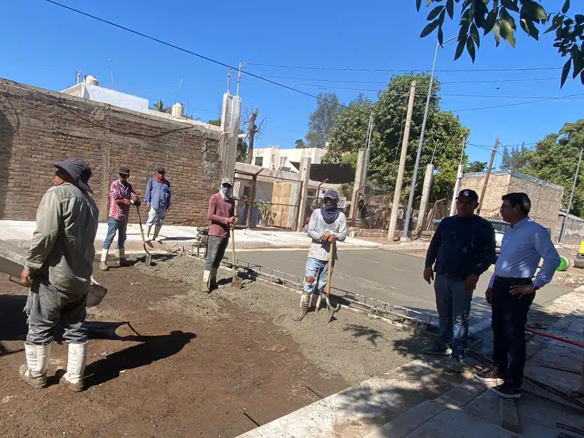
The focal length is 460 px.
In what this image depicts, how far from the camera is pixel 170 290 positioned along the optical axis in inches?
266

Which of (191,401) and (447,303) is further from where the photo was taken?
(447,303)

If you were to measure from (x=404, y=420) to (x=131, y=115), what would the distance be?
13196 mm

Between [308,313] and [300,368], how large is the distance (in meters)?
1.87

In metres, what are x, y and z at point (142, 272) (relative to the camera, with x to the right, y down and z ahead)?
(-2.66, 0.94, 7.83)

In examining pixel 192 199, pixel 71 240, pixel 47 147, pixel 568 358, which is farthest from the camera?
pixel 192 199

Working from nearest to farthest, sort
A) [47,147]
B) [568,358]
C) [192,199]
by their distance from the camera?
[568,358] < [47,147] < [192,199]

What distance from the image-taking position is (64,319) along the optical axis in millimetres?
3404

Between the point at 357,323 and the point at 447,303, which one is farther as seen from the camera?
the point at 357,323

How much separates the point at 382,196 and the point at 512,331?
71.1 feet

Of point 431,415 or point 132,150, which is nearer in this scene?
point 431,415

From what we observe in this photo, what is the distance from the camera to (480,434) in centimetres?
343

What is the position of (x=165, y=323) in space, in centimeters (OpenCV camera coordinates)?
(-151, 124, 525)

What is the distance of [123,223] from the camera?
7.96 metres

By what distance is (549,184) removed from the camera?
33932 mm

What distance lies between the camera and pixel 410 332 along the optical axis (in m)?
5.95

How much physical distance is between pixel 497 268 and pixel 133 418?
347 cm

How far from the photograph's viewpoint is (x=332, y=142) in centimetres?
3404

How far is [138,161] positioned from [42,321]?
11760 millimetres

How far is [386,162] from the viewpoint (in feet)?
88.8

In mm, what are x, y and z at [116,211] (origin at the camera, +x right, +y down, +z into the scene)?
(-3128, -122, 7882)

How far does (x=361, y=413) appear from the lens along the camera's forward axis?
3.58 m

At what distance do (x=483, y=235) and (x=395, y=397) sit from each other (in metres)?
1.90
